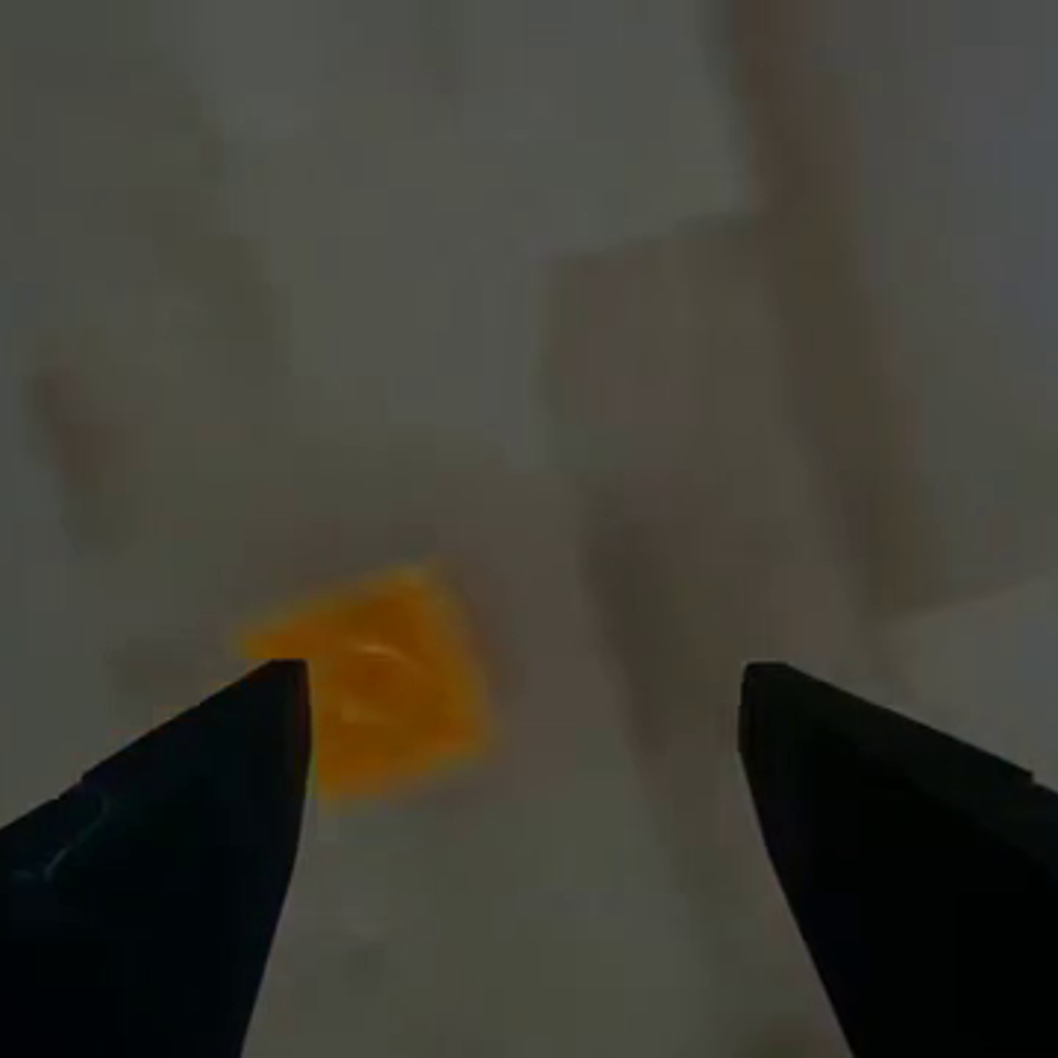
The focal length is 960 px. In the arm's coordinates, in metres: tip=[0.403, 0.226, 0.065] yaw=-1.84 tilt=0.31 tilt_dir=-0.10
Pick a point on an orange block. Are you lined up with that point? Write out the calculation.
Orange block: pixel (362, 683)
Spot straight below the gripper: (523, 614)
Gap right in the picture ≈ -0.027 m
Gap up in the picture ≈ -0.008 m
Picture right, in the arm's axes = (cos(yaw), sin(yaw)) = (cos(-1.84), sin(-1.84)) = (-0.266, -0.964)
Picture up, in the arm's axes = (-sin(yaw), cos(yaw)) = (0.964, -0.266)
Move = gap right × picture right + gap up × picture up = -0.027 × (-0.266, -0.964) + (-0.008) × (0.964, -0.266) = (-0.001, 0.028) m
Goal = tip + move = (0.403, 0.226) + (-0.001, 0.028) = (0.402, 0.254) m
Distance to move = √((-0.001)² + 0.028²) = 0.028 m
Lined up (within 0.02 m)? 0.028 ≥ 0.02, so no
